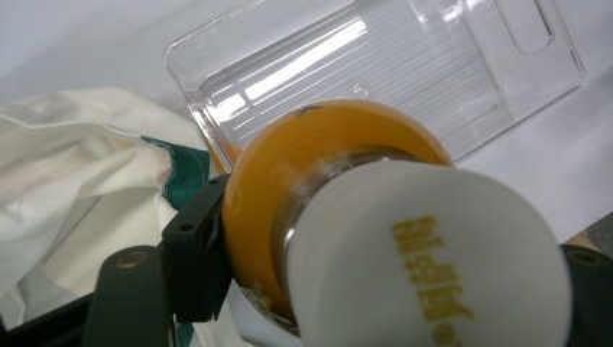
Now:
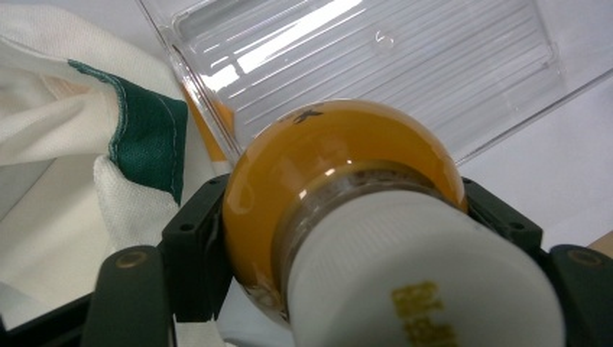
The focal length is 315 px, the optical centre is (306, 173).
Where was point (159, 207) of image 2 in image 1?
hidden
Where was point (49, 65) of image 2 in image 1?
[127, 138]
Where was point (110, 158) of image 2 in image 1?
[163, 195]
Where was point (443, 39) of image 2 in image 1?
[408, 89]
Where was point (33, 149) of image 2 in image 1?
[102, 186]
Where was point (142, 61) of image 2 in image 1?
[178, 123]
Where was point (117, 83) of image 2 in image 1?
[169, 148]
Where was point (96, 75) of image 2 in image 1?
[156, 144]
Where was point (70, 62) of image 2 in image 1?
[142, 137]
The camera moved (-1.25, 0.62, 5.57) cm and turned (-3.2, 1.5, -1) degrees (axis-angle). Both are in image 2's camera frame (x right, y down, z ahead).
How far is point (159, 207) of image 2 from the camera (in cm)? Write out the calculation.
In image 1: hidden, so can't triangulate
Estimated depth ≈ 11.1 cm
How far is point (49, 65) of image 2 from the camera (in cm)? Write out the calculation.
In image 1: (127, 138)
Lens distortion: small
Without the rotation = (127, 138) rotated by (3.2, -1.5, 1) degrees = (115, 116)
Parallax in x = 115 − 49 = 66 px
Pixels from centre = 115 − 306 = -191 px
Depth = (focal length × move right − pixels from centre × move ahead) ÷ parallax = (315 × (-1.25) − (-191) × 5.57) ÷ 66 = (-393.75 − (-1063.87)) ÷ 66 = 670.12 ÷ 66 = 10.2 cm
